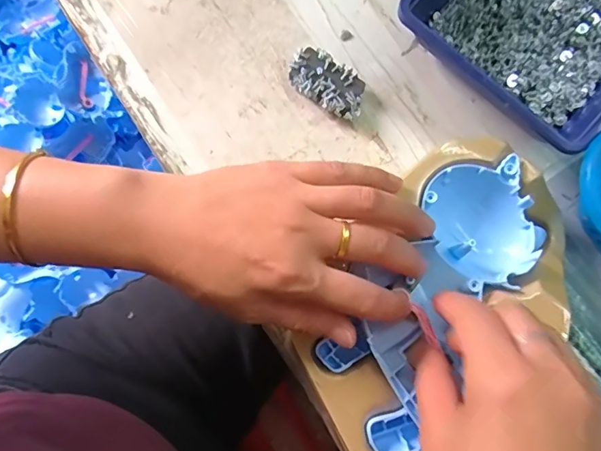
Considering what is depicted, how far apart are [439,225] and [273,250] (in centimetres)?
12.0

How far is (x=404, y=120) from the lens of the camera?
0.332m

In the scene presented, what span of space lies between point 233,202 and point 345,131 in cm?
12.8

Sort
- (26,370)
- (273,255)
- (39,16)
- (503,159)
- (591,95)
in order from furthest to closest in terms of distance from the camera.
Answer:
(39,16) → (26,370) → (591,95) → (503,159) → (273,255)

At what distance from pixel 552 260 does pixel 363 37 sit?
0.202 meters

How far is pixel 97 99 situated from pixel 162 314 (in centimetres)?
42.2

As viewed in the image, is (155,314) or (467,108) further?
(155,314)

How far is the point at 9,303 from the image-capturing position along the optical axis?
0.669m

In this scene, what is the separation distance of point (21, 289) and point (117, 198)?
1.801ft

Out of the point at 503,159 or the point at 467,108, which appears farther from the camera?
the point at 467,108

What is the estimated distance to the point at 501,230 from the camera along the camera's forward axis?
28.5cm

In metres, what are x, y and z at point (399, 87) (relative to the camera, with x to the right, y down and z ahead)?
(0.072, -0.100, 0.337)

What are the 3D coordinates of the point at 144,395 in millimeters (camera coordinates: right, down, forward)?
(-130, 142, 392)

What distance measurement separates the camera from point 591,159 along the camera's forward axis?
0.264 metres

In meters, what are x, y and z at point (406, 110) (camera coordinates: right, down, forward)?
(0.076, -0.083, 0.334)

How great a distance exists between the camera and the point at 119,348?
15.71 inches

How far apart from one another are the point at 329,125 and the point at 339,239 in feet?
0.419

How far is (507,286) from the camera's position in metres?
0.256

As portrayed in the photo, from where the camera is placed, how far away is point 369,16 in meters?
0.349

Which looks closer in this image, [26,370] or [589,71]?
[589,71]

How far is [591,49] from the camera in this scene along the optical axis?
1.029ft

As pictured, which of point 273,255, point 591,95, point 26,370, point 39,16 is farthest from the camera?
point 39,16

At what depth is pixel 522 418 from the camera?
17.3 centimetres
